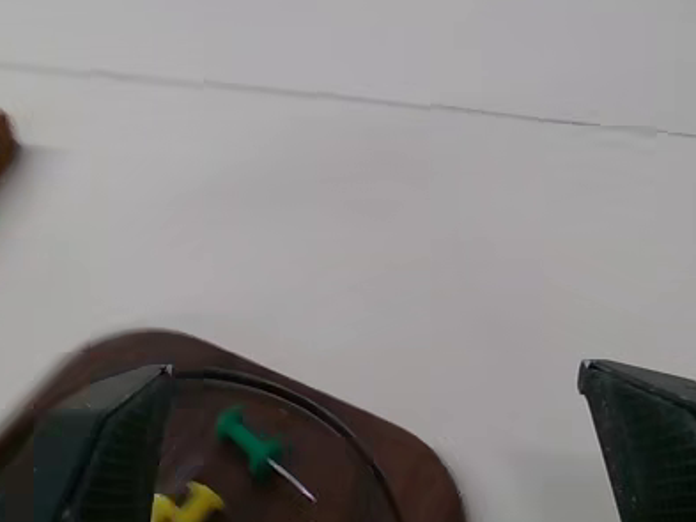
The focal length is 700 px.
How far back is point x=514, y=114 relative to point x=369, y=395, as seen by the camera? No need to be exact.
roughly 3 in
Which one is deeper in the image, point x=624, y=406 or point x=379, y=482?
point x=379, y=482
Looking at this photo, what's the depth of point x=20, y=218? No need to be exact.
roughly 7 in
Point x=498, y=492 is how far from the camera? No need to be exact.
roughly 5 in
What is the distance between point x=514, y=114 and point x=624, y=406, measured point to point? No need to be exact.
roughly 6 in
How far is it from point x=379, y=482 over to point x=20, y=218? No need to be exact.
roughly 5 in
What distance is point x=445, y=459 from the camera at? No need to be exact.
roughly 5 in
